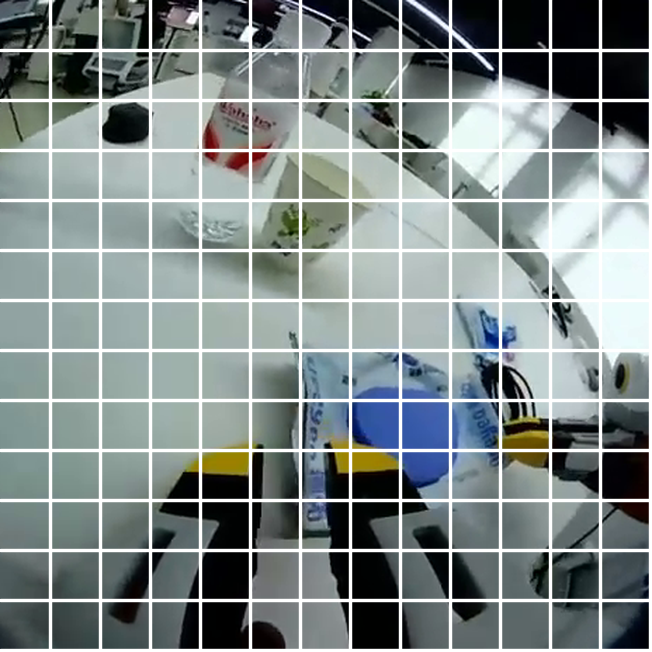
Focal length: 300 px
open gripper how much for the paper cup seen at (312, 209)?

2.3in.

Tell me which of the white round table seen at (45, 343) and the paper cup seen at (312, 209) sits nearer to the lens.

The white round table.

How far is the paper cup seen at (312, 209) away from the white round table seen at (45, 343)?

7.3in.

